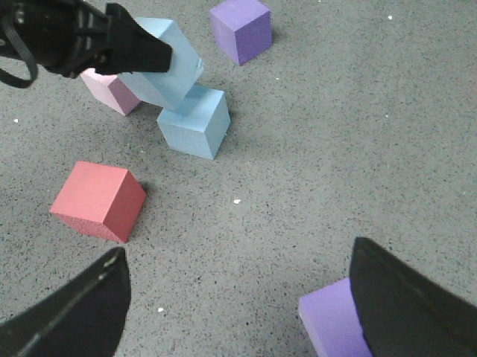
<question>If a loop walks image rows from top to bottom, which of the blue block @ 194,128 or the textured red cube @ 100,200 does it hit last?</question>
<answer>the textured red cube</answer>
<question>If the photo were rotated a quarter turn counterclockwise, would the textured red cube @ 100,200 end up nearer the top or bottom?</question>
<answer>bottom</answer>
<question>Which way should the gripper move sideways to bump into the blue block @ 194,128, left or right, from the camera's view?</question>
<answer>left</answer>
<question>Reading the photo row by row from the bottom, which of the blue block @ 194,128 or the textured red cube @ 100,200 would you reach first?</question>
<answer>the textured red cube</answer>
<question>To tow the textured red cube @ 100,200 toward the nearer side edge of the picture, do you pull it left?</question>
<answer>yes</answer>
